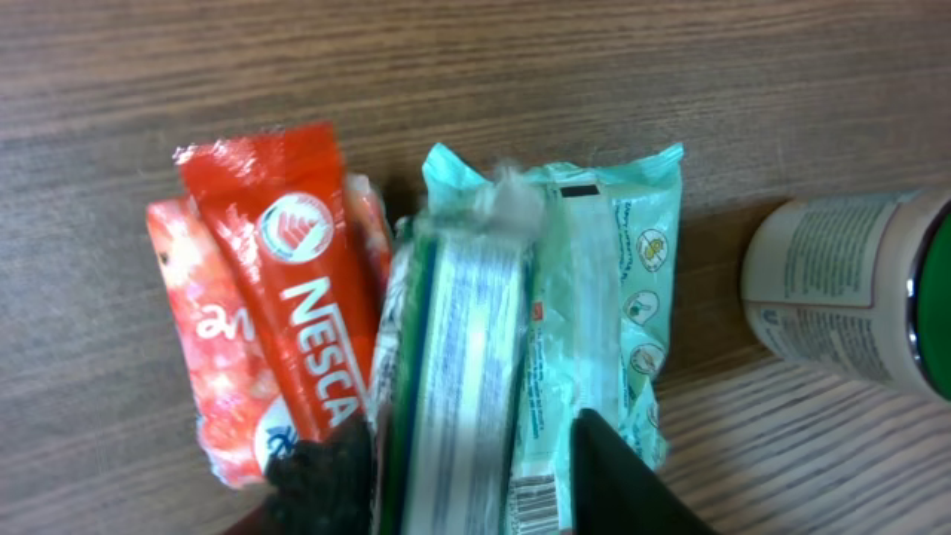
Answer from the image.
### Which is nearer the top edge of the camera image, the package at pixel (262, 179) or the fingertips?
the package at pixel (262, 179)

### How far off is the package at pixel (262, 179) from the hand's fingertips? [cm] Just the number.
6.9

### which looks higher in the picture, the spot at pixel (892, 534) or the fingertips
the fingertips

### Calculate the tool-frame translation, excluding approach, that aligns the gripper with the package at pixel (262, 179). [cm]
left 4.4, up 4.5

